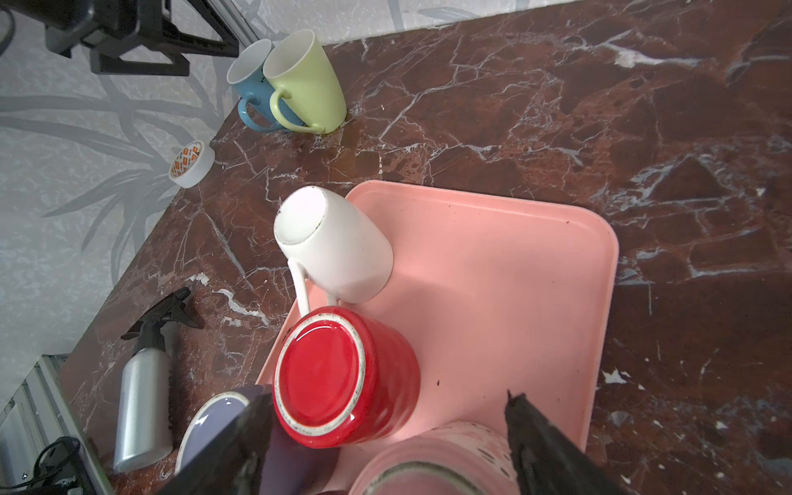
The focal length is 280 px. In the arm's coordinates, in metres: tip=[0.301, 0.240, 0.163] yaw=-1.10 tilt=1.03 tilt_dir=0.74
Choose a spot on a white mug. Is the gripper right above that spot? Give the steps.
White mug: at (334, 248)
Spot straight below the gripper: (461, 410)
Gap right in the picture ≈ -0.070 m
Gap up in the picture ≈ 0.106 m
Picture right, in the arm's axes = (cos(yaw), sin(yaw)) = (cos(-1.10), sin(-1.10)) = (0.454, -0.891)
Picture up, in the arm's axes = (-sin(yaw), cos(yaw)) = (0.891, 0.454)
Move = gap right × picture right + gap up × picture up = -0.070 × (0.454, -0.891) + 0.106 × (0.891, 0.454) = (0.063, 0.110) m
New position = tip + move = (0.301, 0.240) + (0.063, 0.110) = (0.364, 0.350) m
Distance to move = √(0.063² + 0.110²) = 0.127 m
Lined up (within 0.02 m)? 0.127 ≥ 0.02, so no
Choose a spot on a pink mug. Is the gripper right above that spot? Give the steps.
Pink mug: at (432, 458)
Spot straight below the gripper: (461, 410)
Gap right in the picture ≈ 0.006 m (as if seen from straight overhead; perspective puts the point's pixel left of the landing spot)
Gap up in the picture ≈ -0.017 m
Picture right, in the arm's axes = (cos(yaw), sin(yaw)) = (cos(-1.10), sin(-1.10)) = (0.454, -0.891)
Picture up, in the arm's axes = (-sin(yaw), cos(yaw)) = (0.891, 0.454)
Move = gap right × picture right + gap up × picture up = 0.006 × (0.454, -0.891) + (-0.017) × (0.891, 0.454) = (-0.012, -0.013) m
New position = tip + move = (0.301, 0.240) + (-0.012, -0.013) = (0.289, 0.227) m
Distance to move = √((-0.012)² + (-0.013)²) = 0.018 m
Lined up (within 0.02 m)? 0.018 < 0.02, so yes
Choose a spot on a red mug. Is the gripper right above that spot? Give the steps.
Red mug: at (326, 376)
Spot straight below the gripper: (461, 410)
Gap right in the picture ≈ -0.069 m
Gap up in the picture ≈ 0.018 m
Picture right, in the arm's axes = (cos(yaw), sin(yaw)) = (cos(-1.10), sin(-1.10)) = (0.454, -0.891)
Picture up, in the arm's axes = (-sin(yaw), cos(yaw)) = (0.891, 0.454)
Move = gap right × picture right + gap up × picture up = -0.069 × (0.454, -0.891) + 0.018 × (0.891, 0.454) = (-0.015, 0.070) m
New position = tip + move = (0.301, 0.240) + (-0.015, 0.070) = (0.286, 0.310) m
Distance to move = √((-0.015)² + 0.070²) = 0.072 m
Lined up (within 0.02 m)? 0.072 ≥ 0.02, so no
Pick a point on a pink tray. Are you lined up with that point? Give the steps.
Pink tray: at (514, 257)
Spot straight below the gripper: (461, 410)
Gap right in the picture ≈ 0.061 m
Gap up in the picture ≈ 0.111 m
Picture right, in the arm's axes = (cos(yaw), sin(yaw)) = (cos(-1.10), sin(-1.10)) = (0.454, -0.891)
Picture up, in the arm's axes = (-sin(yaw), cos(yaw)) = (0.891, 0.454)
Move = gap right × picture right + gap up × picture up = 0.061 × (0.454, -0.891) + 0.111 × (0.891, 0.454) = (0.127, -0.004) m
New position = tip + move = (0.301, 0.240) + (0.127, -0.004) = (0.428, 0.236) m
Distance to move = √(0.127² + (-0.004)²) = 0.127 m
Lined up (within 0.02 m)? 0.127 ≥ 0.02, so no
